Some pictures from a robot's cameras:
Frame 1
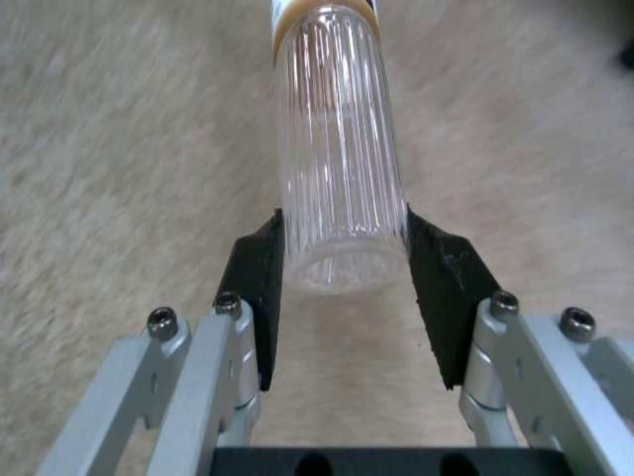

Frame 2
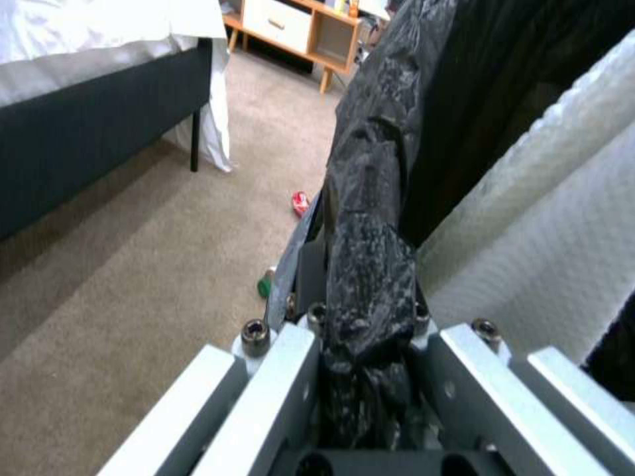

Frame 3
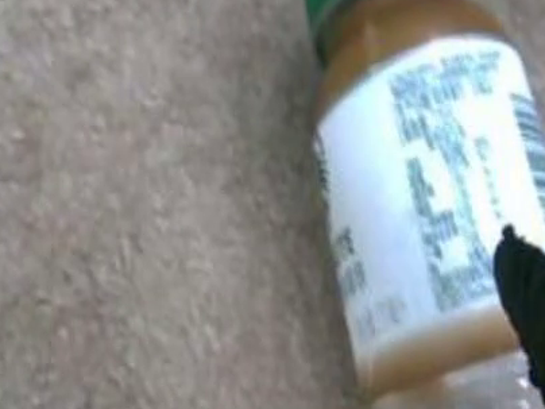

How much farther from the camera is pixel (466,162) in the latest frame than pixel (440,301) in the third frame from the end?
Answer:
45 millimetres.
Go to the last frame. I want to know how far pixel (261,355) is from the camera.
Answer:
171 millimetres.
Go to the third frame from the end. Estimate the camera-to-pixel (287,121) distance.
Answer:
128 millimetres.
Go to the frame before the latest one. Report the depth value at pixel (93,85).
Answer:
621 millimetres.
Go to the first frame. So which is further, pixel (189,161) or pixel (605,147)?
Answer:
Pixel (605,147).
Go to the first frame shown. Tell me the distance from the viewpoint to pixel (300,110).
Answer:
125 millimetres.
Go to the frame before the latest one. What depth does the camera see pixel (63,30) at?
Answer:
513 millimetres.
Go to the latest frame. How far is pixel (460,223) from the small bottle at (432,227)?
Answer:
5 millimetres.
